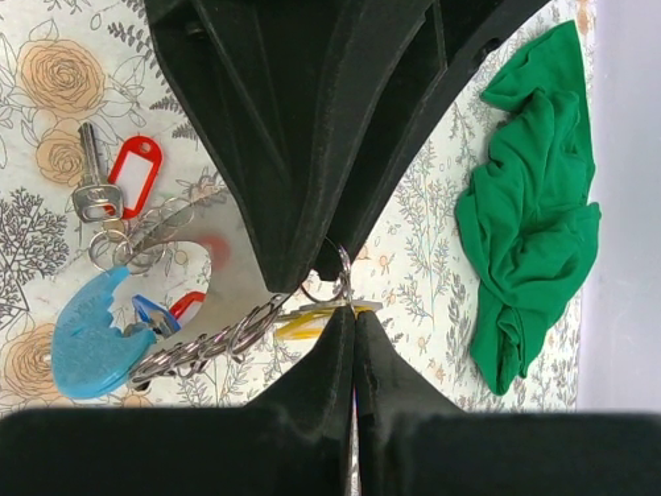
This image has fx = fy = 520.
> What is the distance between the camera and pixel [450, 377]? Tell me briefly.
Pixel [450, 377] is at a depth of 18.7 inches.
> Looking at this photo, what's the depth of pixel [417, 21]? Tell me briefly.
From the lens, pixel [417, 21] is about 3.8 inches away.
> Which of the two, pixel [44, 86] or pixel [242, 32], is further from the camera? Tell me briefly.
Seen from the camera, of pixel [44, 86] and pixel [242, 32] the further one is pixel [44, 86].
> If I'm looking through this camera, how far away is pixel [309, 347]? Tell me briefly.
The z-distance from the camera to pixel [309, 347] is 14.7 inches.
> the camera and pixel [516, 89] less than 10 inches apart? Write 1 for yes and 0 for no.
0
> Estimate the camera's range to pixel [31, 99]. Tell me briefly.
Measured from the camera, pixel [31, 99] is 10.3 inches away.
